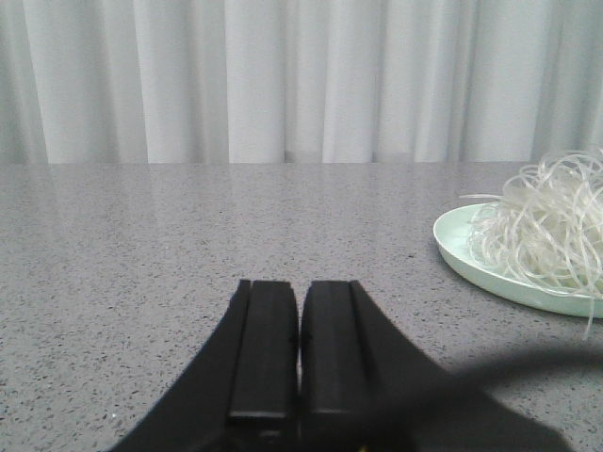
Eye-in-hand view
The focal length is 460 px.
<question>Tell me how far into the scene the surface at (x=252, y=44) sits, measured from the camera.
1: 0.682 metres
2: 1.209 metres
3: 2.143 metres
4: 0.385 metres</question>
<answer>1: 0.682 metres</answer>
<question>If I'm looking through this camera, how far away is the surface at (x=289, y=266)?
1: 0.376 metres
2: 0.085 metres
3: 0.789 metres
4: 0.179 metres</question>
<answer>1: 0.376 metres</answer>
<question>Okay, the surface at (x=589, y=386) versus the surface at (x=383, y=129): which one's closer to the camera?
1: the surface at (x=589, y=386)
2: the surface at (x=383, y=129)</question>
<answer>1: the surface at (x=589, y=386)</answer>
